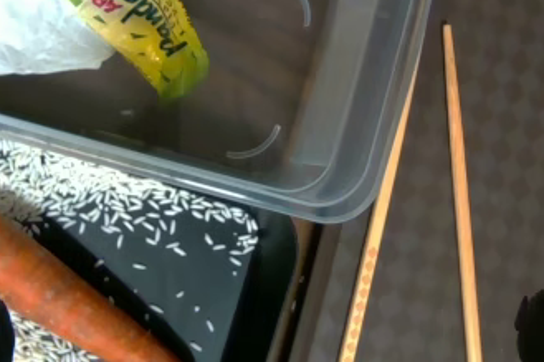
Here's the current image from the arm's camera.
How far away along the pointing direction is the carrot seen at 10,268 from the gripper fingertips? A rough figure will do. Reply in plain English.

For the fingertips to be even with the carrot seen at 10,268, the arm must advance 103 mm.

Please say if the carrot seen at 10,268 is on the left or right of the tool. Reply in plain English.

To grasp the carrot seen at 10,268, the jaws have to slide left.

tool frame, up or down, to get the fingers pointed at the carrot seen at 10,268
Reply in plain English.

In the gripper's frame, the vertical direction toward the carrot seen at 10,268 is down.

